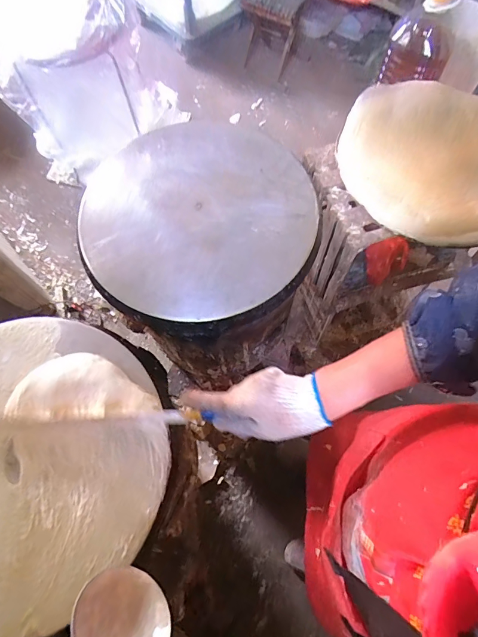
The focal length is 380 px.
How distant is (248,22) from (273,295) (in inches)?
75.46

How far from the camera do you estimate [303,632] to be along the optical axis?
1.047 m

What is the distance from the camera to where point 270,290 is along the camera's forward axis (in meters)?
0.569

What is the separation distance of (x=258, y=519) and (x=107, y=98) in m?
1.320

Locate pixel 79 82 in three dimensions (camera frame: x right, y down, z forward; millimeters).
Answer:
(-410, -607, 981)

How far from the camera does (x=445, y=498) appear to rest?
1.076 ft

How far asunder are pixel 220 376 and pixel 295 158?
50.2 centimetres

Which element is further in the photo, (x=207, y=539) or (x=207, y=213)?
(x=207, y=539)

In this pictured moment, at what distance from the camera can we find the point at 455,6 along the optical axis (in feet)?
4.904

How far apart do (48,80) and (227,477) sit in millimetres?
1257

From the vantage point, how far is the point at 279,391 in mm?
442

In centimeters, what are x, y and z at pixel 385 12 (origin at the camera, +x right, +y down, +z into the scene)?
(72.3, -151.5, 188.4)

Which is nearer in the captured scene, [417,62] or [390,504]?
[390,504]

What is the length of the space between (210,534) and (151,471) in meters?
0.833

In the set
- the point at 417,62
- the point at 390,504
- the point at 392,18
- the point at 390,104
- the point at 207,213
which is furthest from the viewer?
the point at 392,18

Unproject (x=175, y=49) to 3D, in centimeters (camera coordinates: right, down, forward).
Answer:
(-35.5, -150.3, 212.6)

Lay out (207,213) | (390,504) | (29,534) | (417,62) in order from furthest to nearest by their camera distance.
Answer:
1. (417,62)
2. (207,213)
3. (29,534)
4. (390,504)

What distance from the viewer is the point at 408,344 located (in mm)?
400

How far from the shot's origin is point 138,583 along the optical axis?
1.327ft

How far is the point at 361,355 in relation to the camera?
1.455 ft

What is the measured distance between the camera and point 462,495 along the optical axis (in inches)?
12.55

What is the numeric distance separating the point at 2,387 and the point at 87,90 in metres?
0.848
